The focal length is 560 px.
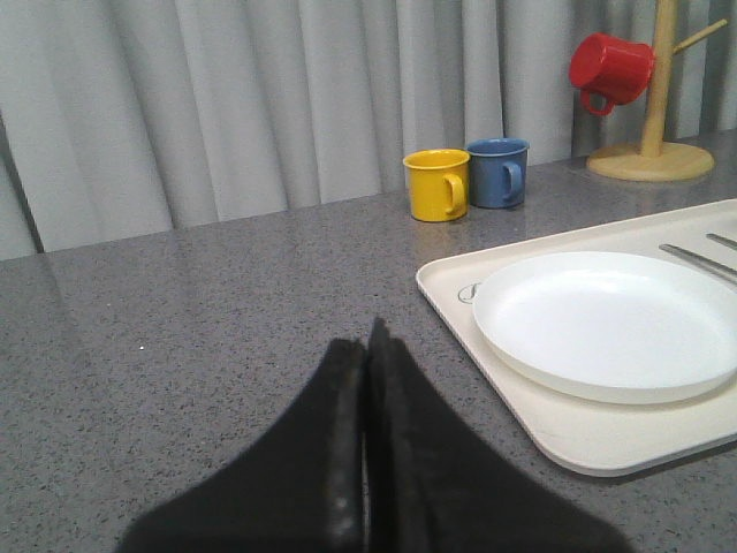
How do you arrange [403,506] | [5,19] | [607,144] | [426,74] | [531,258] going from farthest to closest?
[607,144]
[426,74]
[5,19]
[531,258]
[403,506]

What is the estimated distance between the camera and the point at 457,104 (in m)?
0.779

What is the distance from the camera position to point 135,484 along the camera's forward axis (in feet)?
1.092

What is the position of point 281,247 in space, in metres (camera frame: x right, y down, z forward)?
(-0.101, -0.004, 0.644)

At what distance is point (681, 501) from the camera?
28.4 centimetres

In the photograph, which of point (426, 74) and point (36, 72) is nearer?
point (36, 72)

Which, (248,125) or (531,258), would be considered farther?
(248,125)

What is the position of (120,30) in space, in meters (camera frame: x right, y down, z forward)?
(-0.279, -0.247, 0.638)

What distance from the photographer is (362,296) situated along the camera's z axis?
20.30 inches

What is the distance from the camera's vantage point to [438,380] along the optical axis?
1.290ft

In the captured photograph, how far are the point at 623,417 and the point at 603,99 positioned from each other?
20.61 inches

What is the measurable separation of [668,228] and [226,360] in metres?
0.453

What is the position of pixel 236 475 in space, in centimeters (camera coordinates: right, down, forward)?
(-1.5, 2.6, 6.6)

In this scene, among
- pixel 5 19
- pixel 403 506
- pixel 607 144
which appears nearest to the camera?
pixel 403 506

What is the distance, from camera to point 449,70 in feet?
2.480

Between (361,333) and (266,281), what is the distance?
0.149m

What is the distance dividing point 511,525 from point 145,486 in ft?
1.079

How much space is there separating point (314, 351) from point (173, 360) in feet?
0.374

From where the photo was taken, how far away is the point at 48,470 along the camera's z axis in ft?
1.153

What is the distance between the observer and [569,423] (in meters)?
0.339

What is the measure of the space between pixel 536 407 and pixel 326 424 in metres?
0.306

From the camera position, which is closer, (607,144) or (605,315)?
(605,315)

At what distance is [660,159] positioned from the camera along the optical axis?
0.752 m
